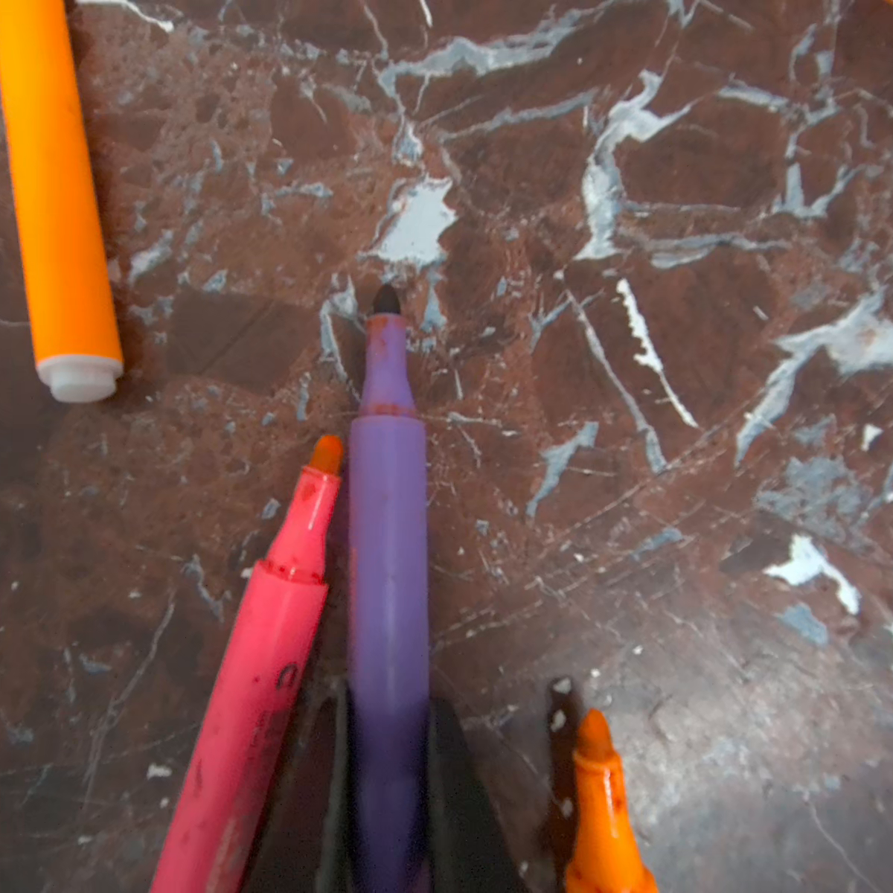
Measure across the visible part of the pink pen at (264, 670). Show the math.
Actual span ≈ 1.5 cm
Opposite edges: (224, 658), (300, 682)
Span in the image = √((300 − 224)² + (682 − 658)²) = 80 px
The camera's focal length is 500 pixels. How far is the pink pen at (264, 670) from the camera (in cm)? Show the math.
Depth = focal length × actual span ÷ span in the image = 500 × 1.5 ÷ 80 = 9.4 cm
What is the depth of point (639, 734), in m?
0.096
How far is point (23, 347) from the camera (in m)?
0.116
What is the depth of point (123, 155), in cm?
11.9
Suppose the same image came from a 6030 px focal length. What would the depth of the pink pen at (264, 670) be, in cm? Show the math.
Depth = focal length × actual span ÷ span in the image = 6030 × 1.5 ÷ 80 = 113.1 cm
